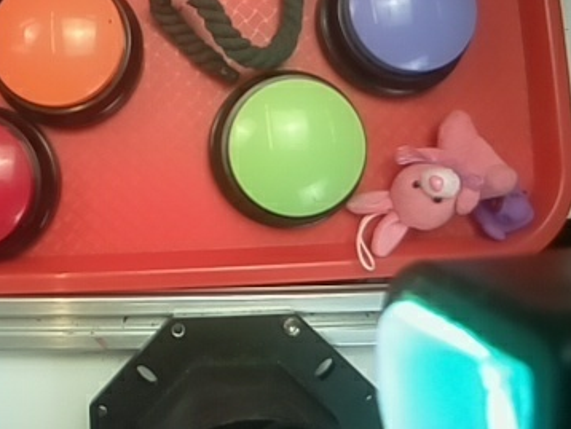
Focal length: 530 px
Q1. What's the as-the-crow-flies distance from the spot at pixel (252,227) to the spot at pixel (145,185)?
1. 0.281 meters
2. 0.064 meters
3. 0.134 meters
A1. 2

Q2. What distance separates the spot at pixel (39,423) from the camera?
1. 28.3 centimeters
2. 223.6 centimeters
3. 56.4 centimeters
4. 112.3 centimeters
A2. 1

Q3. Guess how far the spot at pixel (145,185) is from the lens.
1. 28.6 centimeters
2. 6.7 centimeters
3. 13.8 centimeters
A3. 1

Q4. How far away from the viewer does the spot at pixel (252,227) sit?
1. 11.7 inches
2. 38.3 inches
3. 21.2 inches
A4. 1

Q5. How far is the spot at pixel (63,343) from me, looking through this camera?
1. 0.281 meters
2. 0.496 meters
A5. 1

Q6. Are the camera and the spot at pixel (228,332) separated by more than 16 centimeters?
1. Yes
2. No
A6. 1

